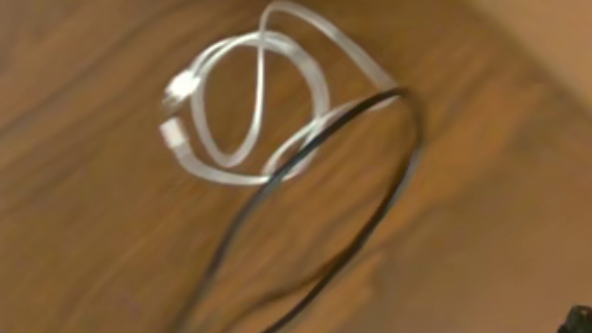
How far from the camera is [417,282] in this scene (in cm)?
34.4

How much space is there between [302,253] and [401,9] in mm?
178

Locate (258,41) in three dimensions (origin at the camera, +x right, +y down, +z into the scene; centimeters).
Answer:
(-2.7, -8.7, 38.5)

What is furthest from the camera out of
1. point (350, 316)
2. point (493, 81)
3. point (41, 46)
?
point (41, 46)

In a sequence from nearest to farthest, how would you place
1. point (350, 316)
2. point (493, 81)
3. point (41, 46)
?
1. point (350, 316)
2. point (493, 81)
3. point (41, 46)

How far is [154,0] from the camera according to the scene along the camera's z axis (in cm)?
39.9

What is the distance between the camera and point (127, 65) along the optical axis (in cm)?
39.0

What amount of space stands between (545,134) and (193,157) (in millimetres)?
227

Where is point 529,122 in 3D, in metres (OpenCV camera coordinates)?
(0.148, -0.028, 0.359)

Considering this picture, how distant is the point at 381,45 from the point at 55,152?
238 millimetres

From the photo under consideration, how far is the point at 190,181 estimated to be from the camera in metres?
0.369

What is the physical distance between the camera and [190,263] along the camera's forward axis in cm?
35.8

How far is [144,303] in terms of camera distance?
0.355 metres

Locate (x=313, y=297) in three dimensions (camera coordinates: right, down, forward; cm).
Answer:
(1.0, 8.2, 34.7)

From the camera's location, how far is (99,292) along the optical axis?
14.12 inches

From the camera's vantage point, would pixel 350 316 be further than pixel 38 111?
No

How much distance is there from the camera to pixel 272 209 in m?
0.361

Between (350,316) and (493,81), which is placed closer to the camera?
(350,316)

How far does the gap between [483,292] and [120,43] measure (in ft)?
0.972

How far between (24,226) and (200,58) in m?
0.168

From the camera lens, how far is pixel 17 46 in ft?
1.311

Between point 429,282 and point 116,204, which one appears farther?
point 116,204

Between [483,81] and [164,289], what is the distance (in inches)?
9.75
